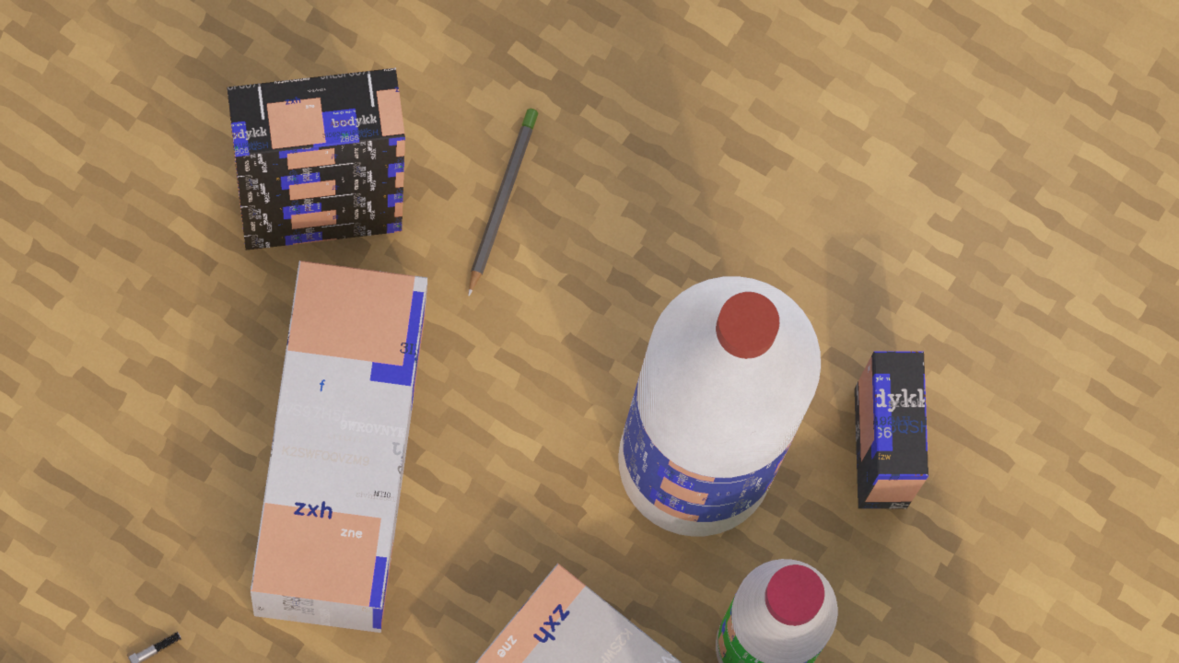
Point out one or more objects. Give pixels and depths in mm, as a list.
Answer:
- bottle (778, 616): 2006 mm

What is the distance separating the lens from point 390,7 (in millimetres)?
2245

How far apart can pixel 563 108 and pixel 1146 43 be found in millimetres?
344

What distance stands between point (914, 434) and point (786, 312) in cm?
19.3

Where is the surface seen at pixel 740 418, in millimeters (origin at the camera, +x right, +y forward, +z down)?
(75, 1938, 43)

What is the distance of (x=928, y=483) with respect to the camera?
2.19 metres

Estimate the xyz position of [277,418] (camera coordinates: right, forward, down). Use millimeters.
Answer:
(-169, 2102, 47)

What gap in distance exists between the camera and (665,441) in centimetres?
200.4

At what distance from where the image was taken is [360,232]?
2201 mm

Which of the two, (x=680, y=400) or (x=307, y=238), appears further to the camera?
(x=307, y=238)

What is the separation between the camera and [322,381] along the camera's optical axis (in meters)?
2.11

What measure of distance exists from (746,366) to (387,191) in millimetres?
304

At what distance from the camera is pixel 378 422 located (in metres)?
2.10

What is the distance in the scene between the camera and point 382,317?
2.12 metres

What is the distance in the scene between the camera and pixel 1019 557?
7.168 ft

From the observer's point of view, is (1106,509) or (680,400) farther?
(1106,509)

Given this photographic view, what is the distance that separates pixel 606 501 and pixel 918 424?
189mm
